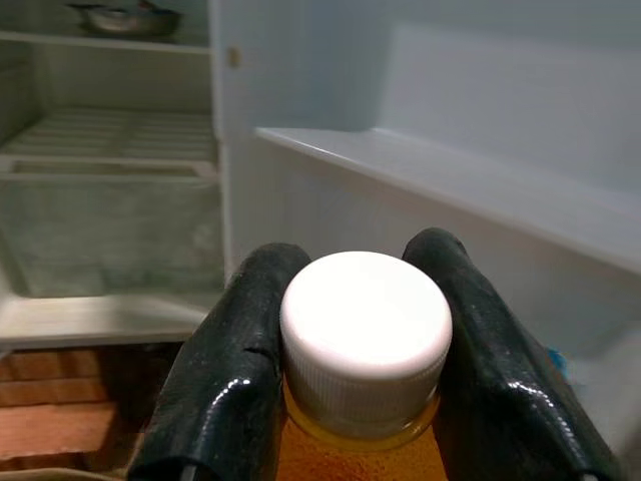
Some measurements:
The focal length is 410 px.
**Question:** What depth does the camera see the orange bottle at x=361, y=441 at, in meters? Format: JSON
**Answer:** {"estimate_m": 0.067}

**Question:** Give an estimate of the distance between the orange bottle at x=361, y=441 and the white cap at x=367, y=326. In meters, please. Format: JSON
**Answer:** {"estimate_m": 0.021}

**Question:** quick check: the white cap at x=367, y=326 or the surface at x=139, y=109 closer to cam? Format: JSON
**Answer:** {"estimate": "white cap at x=367, y=326"}

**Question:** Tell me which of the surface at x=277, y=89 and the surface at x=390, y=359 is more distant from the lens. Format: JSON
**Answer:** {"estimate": "surface at x=277, y=89"}

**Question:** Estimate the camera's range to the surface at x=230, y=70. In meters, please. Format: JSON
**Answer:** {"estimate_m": 0.312}

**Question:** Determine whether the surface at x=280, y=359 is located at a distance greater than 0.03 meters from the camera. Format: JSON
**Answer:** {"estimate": true}

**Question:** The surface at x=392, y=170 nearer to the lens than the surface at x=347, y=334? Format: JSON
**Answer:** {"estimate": false}

